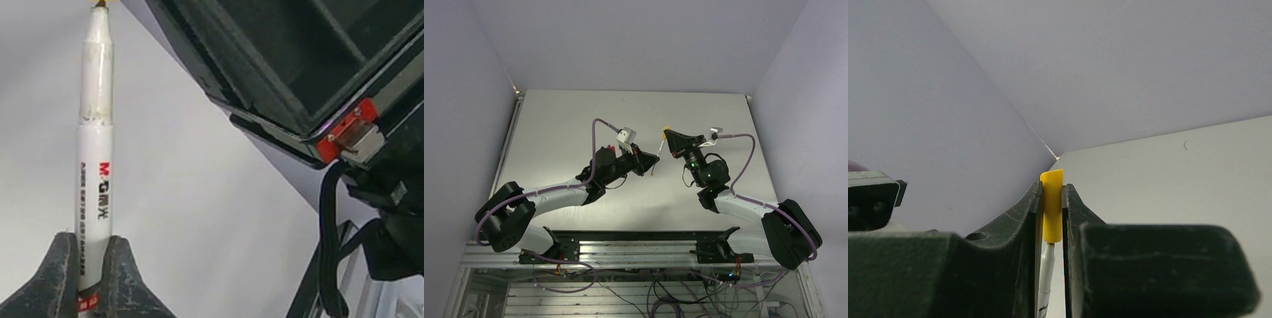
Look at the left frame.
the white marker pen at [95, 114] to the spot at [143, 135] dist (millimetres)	413
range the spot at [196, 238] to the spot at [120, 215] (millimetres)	84
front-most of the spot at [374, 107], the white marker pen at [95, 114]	white marker pen at [95, 114]
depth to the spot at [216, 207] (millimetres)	555
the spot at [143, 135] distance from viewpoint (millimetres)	539
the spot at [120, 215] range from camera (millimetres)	455
